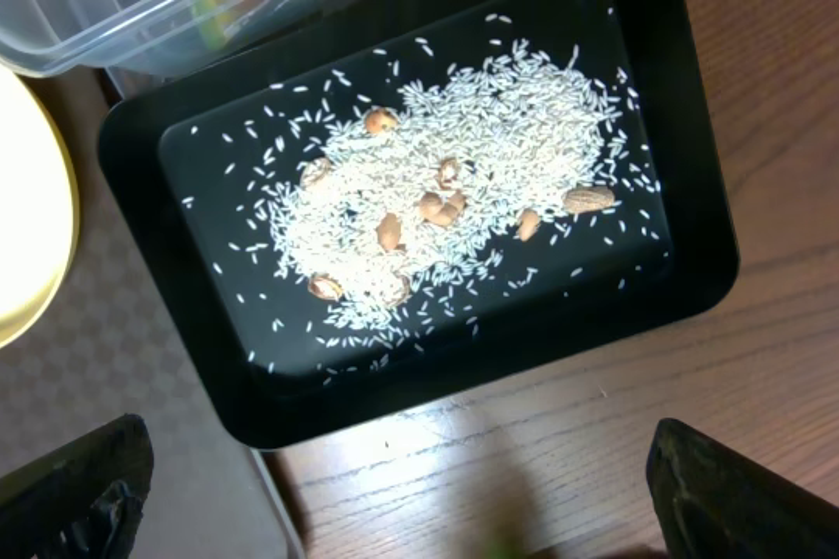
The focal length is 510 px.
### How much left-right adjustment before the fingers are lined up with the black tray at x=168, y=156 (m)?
0.122 m left.

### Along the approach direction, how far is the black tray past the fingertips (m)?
~0.201 m.

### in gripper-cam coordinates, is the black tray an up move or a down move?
Up.

